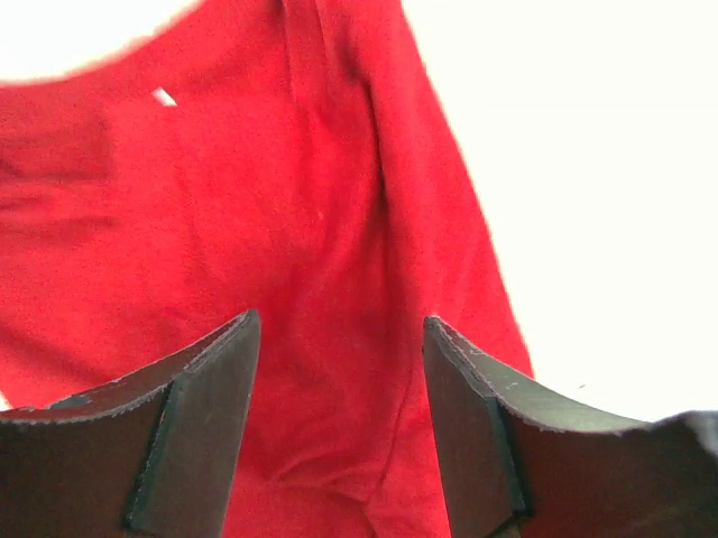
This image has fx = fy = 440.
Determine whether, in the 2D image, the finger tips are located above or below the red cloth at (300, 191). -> below
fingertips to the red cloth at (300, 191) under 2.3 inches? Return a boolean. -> false
